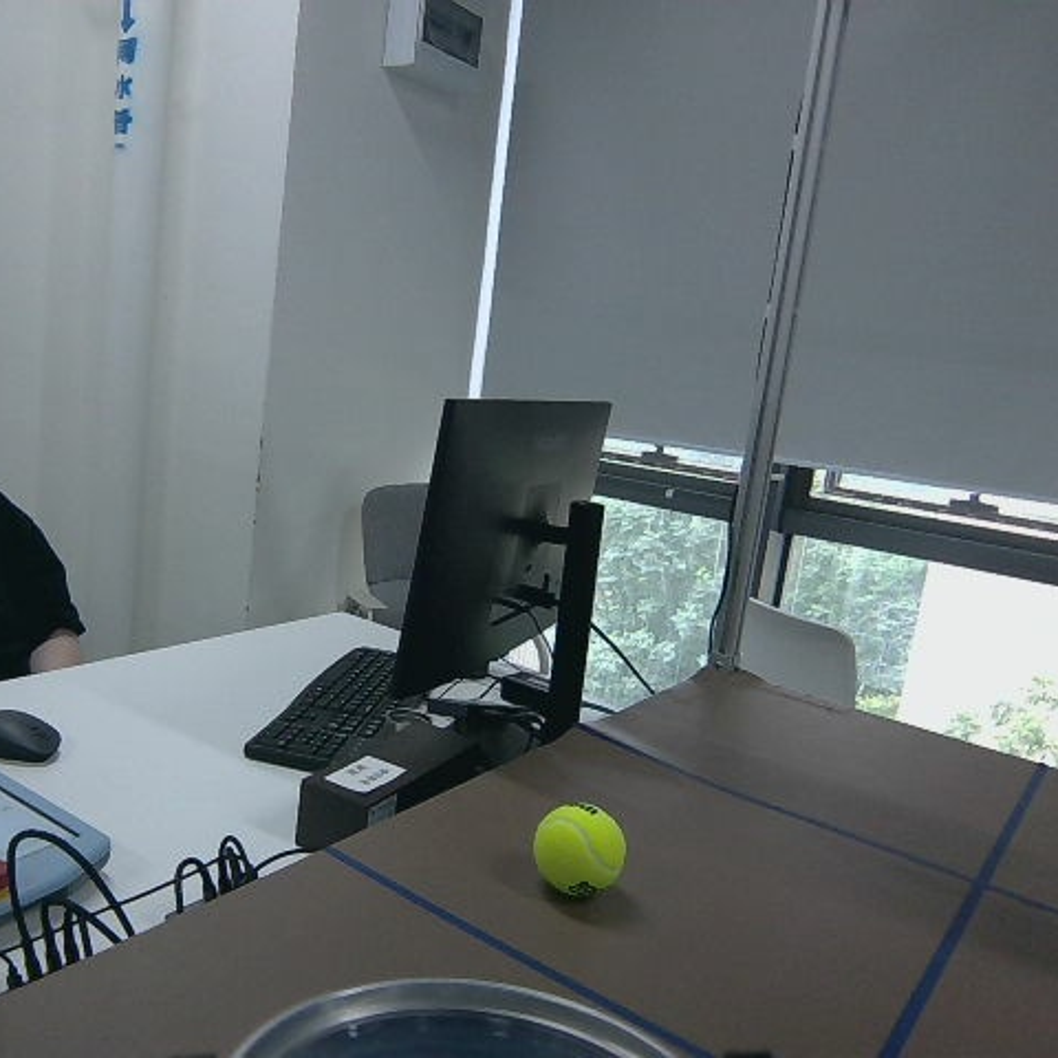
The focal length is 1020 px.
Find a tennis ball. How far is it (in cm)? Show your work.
Position in the image: (580, 847)
Edges: (579, 803), (579, 895)
Size in pixels = 895 − 803 = 92 px
Real size ≈ 6.7 cm
Depth = focal length × real size ÷ size in pixels = 1020 × 6.7 ÷ 92 = 74.3 cm
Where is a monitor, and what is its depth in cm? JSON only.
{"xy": [512, 527], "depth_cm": 120.2}
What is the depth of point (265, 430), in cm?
238.1
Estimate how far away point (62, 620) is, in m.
1.693
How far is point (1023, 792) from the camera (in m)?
1.083
